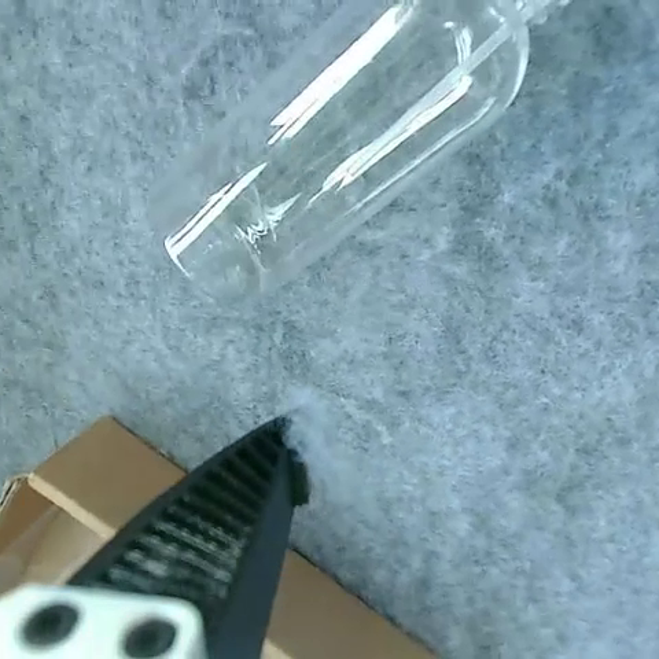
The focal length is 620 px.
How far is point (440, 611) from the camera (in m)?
0.221
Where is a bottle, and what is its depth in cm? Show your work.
Pixel: (349, 131)
Endpoints: (303, 44), (411, 183)
Span in pixels = sqrt((411 - 303)**2 + (183 - 44)**2) = 176 px
Real span ~ 4.7 cm
Depth = focal length * real span / span in pixels = 620 * 4.7 / 176 = 16.6 cm
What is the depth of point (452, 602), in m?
0.218
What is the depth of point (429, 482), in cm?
20.4
